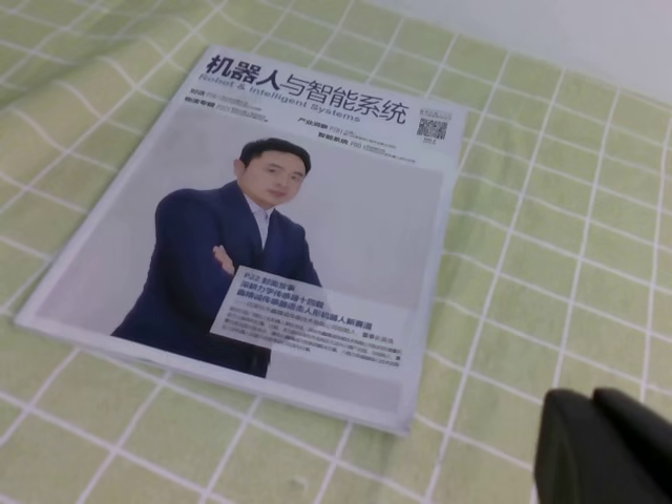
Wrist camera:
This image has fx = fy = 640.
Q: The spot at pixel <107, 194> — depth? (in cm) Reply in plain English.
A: The z-distance from the camera to the spot at pixel <107, 194> is 40.9 centimetres.
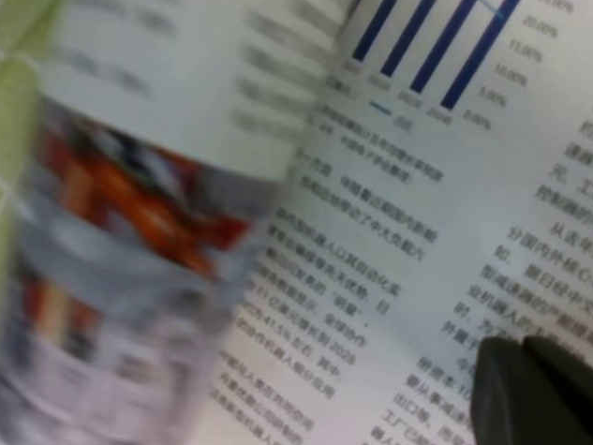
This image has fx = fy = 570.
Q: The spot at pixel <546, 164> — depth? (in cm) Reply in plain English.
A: The z-distance from the camera to the spot at pixel <546, 164> is 12.1 centimetres.
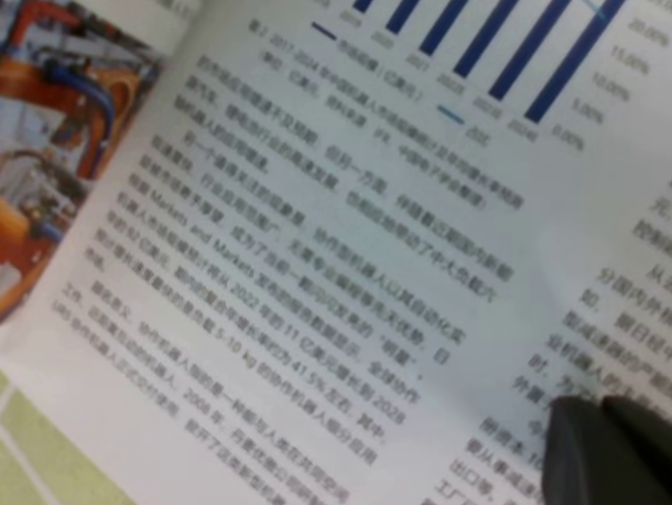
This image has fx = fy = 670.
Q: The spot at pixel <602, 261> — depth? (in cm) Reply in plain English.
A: The z-distance from the camera to the spot at pixel <602, 261> is 12.2 centimetres.
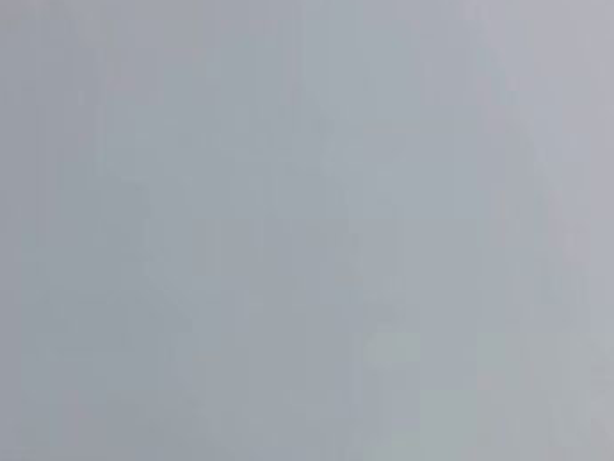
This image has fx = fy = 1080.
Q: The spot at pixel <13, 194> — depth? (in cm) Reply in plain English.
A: The z-distance from the camera to the spot at pixel <13, 194> is 55.0 centimetres.
